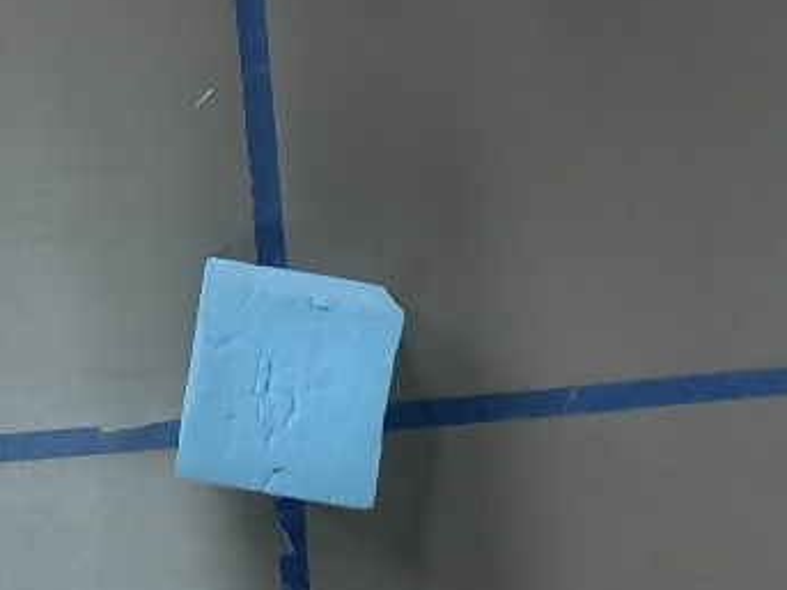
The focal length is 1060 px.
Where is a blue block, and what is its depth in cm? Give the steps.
Position in the image: (292, 345)
Edge pixels: (272, 495), (307, 275)
Apparent size = √((307 - 272)² + (495 - 275)²) = 223 px
Physical size ≈ 6.3 cm
Distance from the camera = focal length · physical size / apparent size = 1060 · 6.3 / 223 = 29.9 cm
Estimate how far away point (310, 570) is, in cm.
36.5
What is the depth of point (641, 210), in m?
0.35
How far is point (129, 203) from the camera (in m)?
0.35
